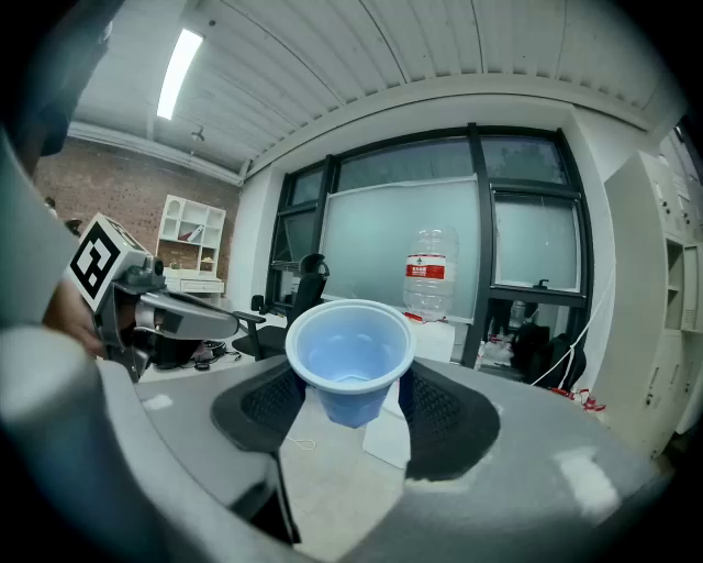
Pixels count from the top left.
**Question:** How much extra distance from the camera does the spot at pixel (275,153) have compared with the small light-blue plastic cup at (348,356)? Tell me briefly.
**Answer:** 183.5 centimeters more distance.

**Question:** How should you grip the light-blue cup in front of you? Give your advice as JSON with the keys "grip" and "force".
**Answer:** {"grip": "close the fingers around its sides and keep it upright", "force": "gentle, so that the thin wall is not squashed"}

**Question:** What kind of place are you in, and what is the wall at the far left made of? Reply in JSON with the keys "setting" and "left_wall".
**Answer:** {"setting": "indoor room that looks like an office or workspace", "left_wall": "brick"}

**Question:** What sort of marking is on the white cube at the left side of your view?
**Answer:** It has a black-and-white square marker pattern, like a fiducial tag.

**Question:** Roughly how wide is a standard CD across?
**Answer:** A standard CD is 12 centimetres across.

